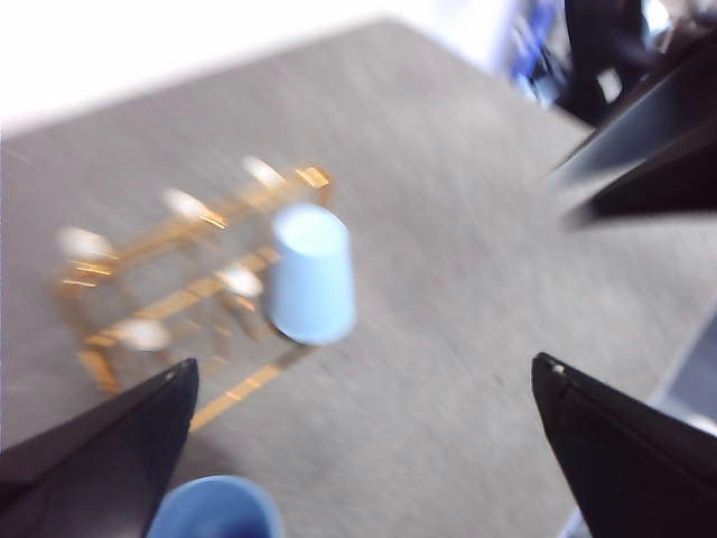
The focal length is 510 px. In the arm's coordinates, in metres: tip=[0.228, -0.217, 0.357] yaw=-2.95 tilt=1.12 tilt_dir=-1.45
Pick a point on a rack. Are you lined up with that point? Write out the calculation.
Rack: pixel (249, 385)
Spot straight below the gripper: below the image
Error right in the image ≈ -0.070 m
Error up in the image ≈ 0.187 m
Image right, in the arm's axes = (cos(yaw), sin(yaw)) = (cos(-2.95), sin(-2.95)) = (-0.982, -0.190)
Image up, in the arm's axes = (-sin(yaw), cos(yaw)) = (0.190, -0.982)
Move = error right × image right + error up × image up = -0.070 × (-0.982, -0.190) + 0.187 × (0.190, -0.982) = (0.104, -0.170) m
Target = tip + move = (0.228, -0.217) + (0.104, -0.170) = (0.332, -0.387) m
Length of the move = √(0.104² + (-0.170)²) = 0.199 m
Lined up (within 0.02 m)? 0.199 ≥ 0.02, so no
